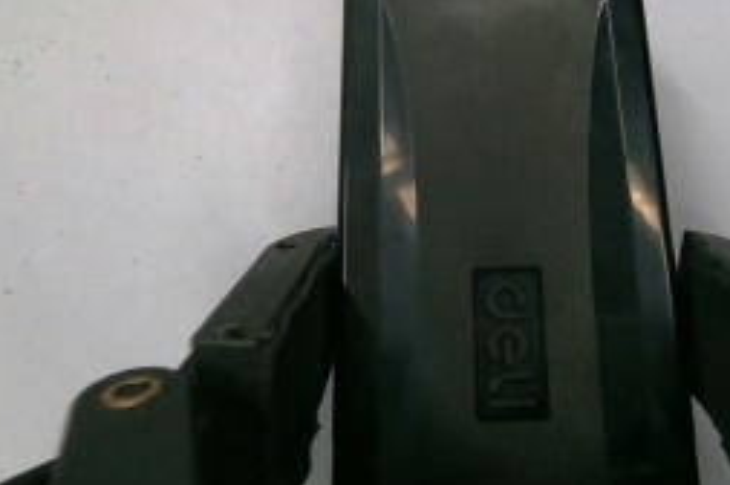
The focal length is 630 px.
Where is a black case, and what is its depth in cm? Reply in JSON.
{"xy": [515, 446], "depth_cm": 7.5}
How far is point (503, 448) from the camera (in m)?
0.075
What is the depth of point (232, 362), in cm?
6.2
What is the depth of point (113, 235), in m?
0.119
